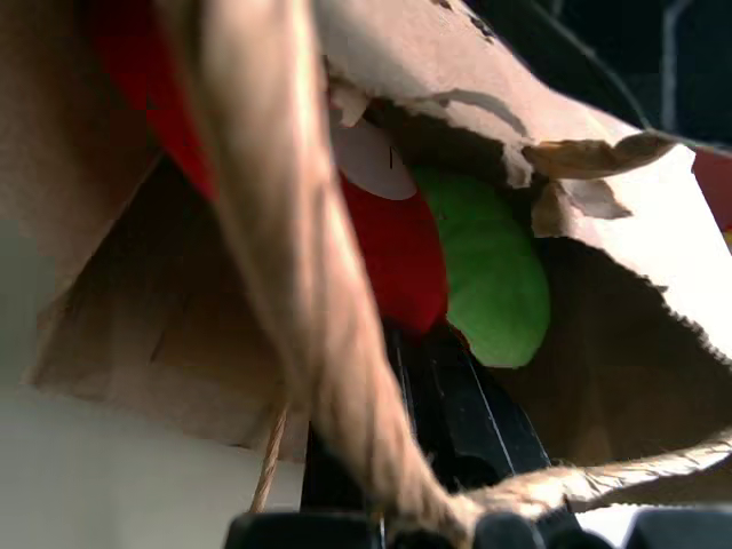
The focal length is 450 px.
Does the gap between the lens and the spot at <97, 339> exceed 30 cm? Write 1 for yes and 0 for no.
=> 0
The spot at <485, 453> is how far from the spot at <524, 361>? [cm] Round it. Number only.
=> 7
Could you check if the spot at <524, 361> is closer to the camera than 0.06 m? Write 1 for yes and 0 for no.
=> 0
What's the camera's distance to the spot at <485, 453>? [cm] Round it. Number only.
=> 6
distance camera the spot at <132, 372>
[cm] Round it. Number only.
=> 12
